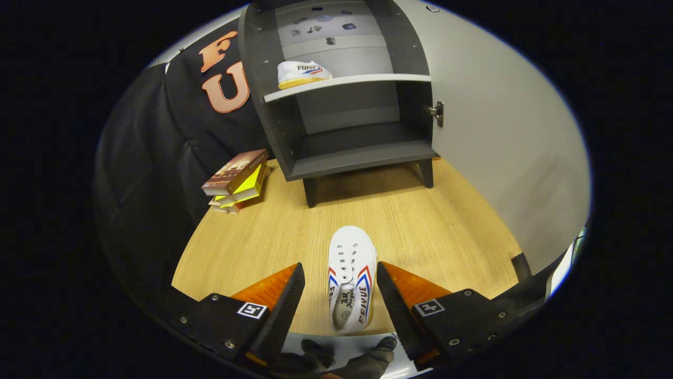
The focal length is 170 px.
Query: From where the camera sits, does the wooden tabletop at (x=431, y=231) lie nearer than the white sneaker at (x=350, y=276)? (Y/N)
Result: N.
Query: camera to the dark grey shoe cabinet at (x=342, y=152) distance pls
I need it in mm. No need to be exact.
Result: 385 mm.
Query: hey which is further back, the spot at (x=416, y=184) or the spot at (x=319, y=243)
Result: The spot at (x=416, y=184).
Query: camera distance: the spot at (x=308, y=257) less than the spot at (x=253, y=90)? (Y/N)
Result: N.
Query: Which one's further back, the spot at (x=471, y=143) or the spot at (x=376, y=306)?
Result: The spot at (x=376, y=306).
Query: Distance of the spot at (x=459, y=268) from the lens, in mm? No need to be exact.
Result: 235 mm.
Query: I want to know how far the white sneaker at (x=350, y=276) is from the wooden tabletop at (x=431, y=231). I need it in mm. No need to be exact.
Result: 194 mm.
